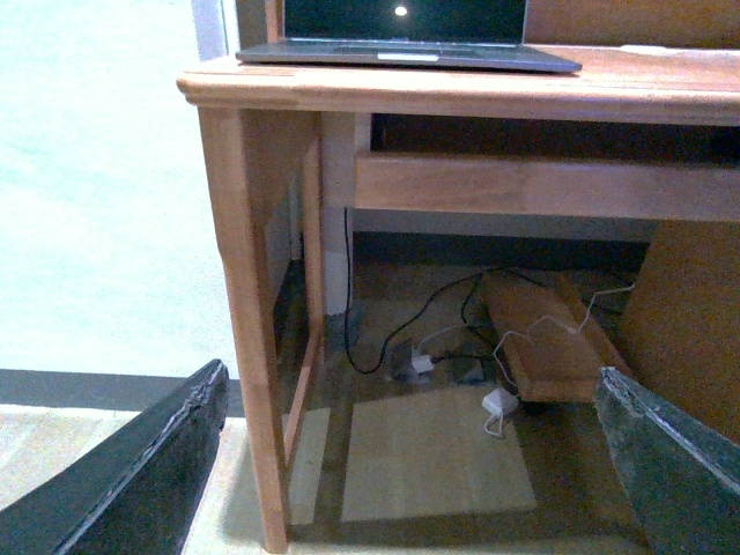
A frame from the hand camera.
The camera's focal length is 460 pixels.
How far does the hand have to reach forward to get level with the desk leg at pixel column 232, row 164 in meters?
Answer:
0.319 metres.
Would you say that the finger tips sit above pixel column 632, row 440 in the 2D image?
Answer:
Yes.
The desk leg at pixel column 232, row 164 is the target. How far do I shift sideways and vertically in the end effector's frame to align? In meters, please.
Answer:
Left 0.126 metres / down 0.040 metres.
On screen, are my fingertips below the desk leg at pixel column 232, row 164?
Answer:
Yes.
